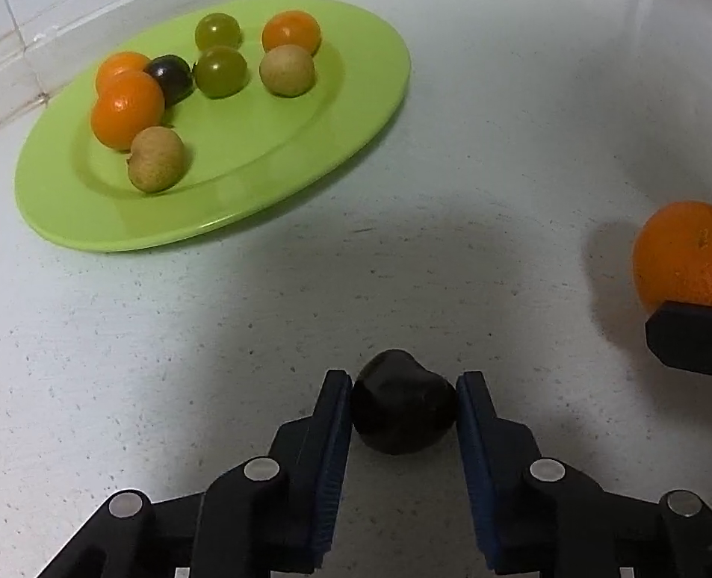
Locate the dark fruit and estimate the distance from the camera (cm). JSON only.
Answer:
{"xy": [403, 411], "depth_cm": 10.8}

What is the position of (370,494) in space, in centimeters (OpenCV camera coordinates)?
(0.3, 5.7, 11.7)

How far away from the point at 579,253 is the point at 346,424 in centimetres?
10.7

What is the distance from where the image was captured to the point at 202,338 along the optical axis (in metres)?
0.15

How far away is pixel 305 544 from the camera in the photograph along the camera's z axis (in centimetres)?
6.7

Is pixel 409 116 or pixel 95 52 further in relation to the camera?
pixel 95 52

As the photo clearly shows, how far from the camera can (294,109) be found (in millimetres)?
207

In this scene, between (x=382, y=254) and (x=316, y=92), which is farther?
(x=316, y=92)

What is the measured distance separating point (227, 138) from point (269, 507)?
17.2cm

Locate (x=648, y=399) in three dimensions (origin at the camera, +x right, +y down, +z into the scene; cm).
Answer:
(9.1, 3.6, 12.1)

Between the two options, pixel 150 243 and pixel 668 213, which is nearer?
pixel 668 213

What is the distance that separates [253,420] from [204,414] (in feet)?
0.06

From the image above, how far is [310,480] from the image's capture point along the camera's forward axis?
8.1cm

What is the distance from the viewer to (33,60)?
0.25 metres

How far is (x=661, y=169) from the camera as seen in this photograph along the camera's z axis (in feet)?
0.57

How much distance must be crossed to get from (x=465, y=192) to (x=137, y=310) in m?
0.14

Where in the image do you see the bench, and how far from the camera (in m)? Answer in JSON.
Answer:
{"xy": [559, 120], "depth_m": 0.197}

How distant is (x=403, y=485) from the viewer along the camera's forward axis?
118 mm

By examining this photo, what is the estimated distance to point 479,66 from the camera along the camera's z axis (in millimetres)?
228
